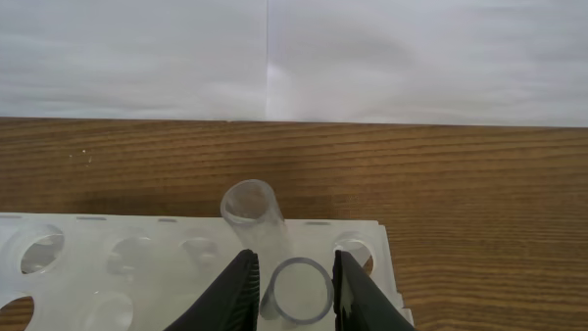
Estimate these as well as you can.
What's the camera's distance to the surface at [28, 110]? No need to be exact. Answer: Roughly 273 mm.
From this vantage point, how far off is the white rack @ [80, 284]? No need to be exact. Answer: Roughly 122 mm.
